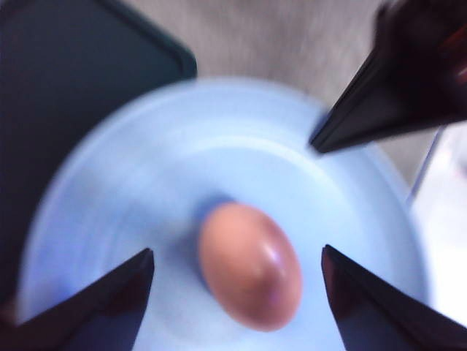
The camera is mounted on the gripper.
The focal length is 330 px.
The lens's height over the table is 25.9 cm.
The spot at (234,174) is 5.1 cm above the table.
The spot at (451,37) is 17.8 cm above the table.
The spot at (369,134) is 12.8 cm above the table.
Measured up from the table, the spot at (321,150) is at 10.2 cm.
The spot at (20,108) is 0.0 cm above the table.
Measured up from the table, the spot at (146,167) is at 5.4 cm.
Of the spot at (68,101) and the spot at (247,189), the spot at (247,189) is higher.
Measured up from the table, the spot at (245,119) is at 5.9 cm.
